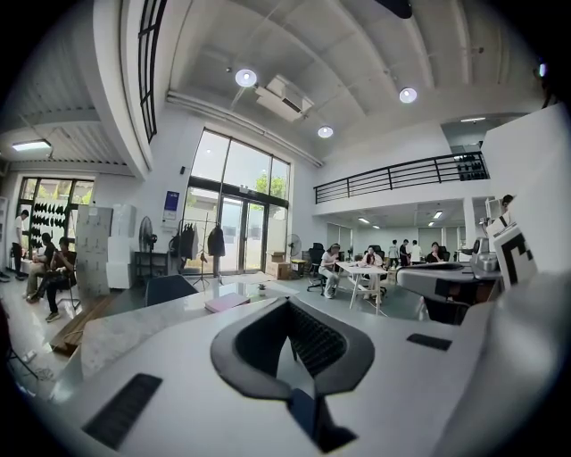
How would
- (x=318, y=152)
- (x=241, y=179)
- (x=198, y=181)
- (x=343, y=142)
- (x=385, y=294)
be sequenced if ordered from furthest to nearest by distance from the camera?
(x=318, y=152) > (x=343, y=142) > (x=241, y=179) > (x=198, y=181) > (x=385, y=294)

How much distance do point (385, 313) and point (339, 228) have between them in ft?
18.308

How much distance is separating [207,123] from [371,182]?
18.169ft

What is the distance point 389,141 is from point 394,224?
3532mm

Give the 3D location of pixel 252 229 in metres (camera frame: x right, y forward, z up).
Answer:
(-1.049, 4.266, 0.054)

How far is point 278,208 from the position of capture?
492.7 centimetres

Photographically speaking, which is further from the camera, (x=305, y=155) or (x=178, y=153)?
(x=305, y=155)

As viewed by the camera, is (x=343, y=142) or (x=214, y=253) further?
(x=343, y=142)

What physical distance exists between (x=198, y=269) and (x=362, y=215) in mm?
6241

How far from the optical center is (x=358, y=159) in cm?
428.0

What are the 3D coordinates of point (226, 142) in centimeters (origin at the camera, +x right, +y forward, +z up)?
(-188.2, 367.9, 288.2)

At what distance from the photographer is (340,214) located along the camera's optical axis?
19.042 ft

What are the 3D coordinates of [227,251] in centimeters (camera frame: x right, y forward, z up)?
(-167.9, 373.6, -57.7)

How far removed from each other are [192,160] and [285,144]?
3.239 m

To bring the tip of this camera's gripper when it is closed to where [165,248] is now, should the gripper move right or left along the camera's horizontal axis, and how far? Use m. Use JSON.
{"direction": "left", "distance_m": 2.751}

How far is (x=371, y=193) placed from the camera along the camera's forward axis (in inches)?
153.63

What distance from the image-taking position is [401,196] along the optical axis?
3155mm

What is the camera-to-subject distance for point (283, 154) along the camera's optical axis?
476.3 cm

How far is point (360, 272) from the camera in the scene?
5.814ft

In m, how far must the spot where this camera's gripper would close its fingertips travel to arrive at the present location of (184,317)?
0.766

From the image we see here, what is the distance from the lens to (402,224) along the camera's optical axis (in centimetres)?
482.9

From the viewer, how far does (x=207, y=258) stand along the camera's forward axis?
10.928ft

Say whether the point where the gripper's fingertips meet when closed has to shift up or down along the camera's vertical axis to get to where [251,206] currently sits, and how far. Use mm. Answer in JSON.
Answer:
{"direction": "up", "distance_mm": 865}

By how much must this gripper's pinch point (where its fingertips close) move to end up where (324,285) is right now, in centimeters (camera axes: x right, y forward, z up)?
(93.1, 288.4, -121.8)

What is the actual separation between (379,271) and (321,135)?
468.7 cm

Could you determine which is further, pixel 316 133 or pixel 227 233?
pixel 316 133

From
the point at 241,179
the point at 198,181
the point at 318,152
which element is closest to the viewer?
the point at 198,181
